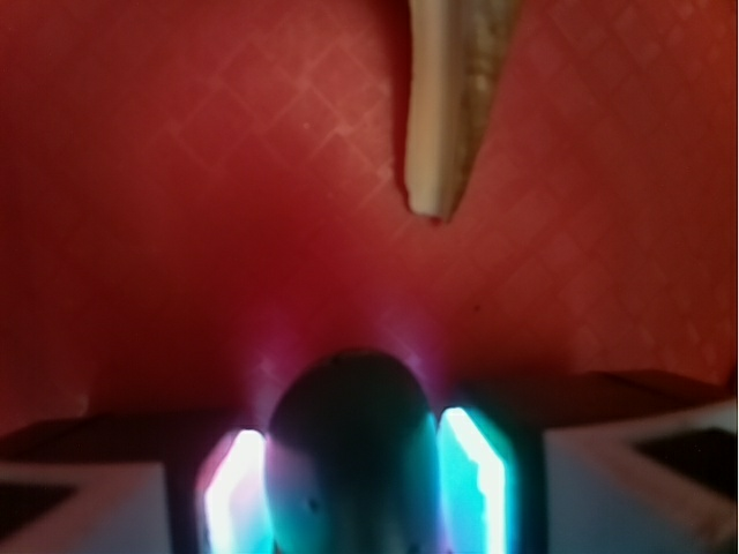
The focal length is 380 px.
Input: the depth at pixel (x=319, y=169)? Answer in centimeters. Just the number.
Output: 5.3
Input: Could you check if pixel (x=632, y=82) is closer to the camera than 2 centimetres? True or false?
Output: false
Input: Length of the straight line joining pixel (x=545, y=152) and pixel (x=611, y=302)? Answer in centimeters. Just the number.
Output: 2.8
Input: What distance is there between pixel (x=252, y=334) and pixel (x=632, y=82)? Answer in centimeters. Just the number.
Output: 7.1
